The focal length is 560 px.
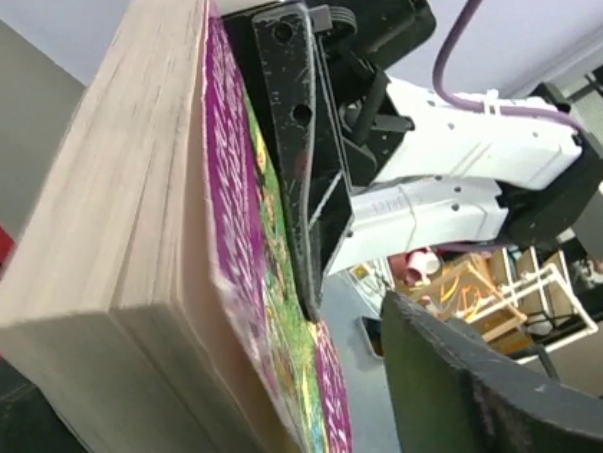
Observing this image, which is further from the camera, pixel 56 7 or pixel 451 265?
pixel 451 265

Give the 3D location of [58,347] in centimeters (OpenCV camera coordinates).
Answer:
(-3.7, 1.8, 8.1)

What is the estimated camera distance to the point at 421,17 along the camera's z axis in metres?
0.314

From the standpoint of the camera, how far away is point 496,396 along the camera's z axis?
83 millimetres

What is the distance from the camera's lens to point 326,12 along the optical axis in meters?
0.289

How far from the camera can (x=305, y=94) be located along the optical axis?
22.7cm

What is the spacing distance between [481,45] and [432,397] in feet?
2.474

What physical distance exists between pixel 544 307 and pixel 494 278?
31.6 centimetres

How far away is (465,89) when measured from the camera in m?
0.826

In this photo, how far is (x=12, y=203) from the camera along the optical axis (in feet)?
1.510

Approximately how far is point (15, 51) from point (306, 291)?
0.524 metres

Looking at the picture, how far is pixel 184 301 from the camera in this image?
79mm

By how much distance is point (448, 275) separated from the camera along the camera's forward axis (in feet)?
10.907

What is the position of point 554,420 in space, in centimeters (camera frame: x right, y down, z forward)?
(3.1, 2.4, 7.0)

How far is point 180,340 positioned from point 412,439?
0.196ft

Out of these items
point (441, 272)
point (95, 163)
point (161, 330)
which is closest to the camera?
point (161, 330)

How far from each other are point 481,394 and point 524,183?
17.35 inches

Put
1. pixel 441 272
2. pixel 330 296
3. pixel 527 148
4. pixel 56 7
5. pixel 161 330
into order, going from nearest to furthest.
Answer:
pixel 161 330 → pixel 527 148 → pixel 56 7 → pixel 330 296 → pixel 441 272

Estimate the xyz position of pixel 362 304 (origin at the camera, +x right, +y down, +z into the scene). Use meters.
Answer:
(0.103, 0.133, 0.973)

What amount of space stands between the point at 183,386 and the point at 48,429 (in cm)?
2.3

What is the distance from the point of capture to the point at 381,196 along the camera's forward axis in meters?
0.515

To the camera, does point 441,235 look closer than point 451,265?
Yes

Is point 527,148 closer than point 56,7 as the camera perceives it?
Yes
